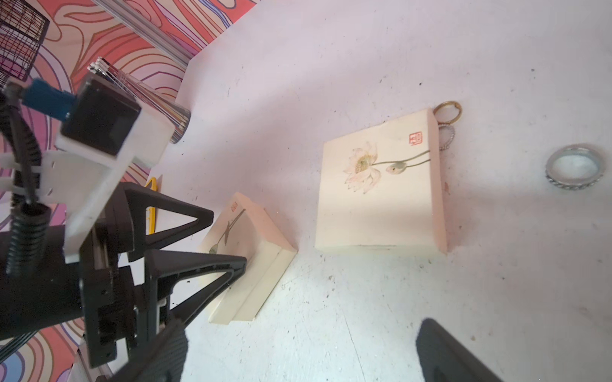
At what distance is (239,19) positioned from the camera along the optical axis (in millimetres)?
610

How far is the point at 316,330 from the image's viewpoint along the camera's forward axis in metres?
0.218

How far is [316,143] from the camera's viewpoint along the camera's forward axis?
0.296 metres

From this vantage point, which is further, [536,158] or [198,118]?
[198,118]

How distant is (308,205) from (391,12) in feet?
0.743

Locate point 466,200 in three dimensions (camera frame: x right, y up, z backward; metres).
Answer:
(0.112, -0.006, -0.181)

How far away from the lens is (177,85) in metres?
0.757

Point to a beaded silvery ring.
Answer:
[449,127]

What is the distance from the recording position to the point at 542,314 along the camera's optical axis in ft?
0.460

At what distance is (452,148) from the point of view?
19.8 cm

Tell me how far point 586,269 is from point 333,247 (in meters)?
0.139

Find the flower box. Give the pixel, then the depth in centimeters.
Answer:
(381, 198), 18.1 centimeters

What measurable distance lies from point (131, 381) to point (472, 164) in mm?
215

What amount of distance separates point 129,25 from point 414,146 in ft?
2.714

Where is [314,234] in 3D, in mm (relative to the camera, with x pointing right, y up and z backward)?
(7, -40, -254)

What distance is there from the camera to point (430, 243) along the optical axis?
0.150m

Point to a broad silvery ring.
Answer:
(572,186)

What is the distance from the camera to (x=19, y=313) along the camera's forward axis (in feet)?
0.465

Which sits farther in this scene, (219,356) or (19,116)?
(219,356)

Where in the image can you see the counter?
(499,317)

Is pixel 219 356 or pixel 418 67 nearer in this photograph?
pixel 418 67
